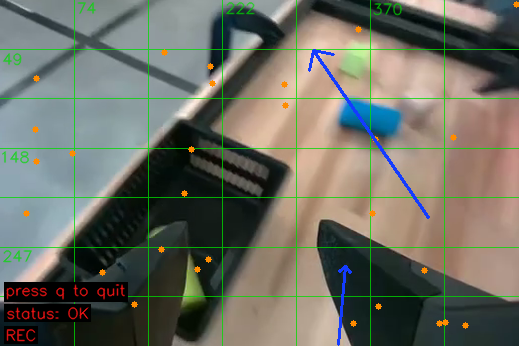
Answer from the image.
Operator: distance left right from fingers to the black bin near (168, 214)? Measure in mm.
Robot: 66 mm left.
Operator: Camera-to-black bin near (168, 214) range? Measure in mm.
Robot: 297 mm.
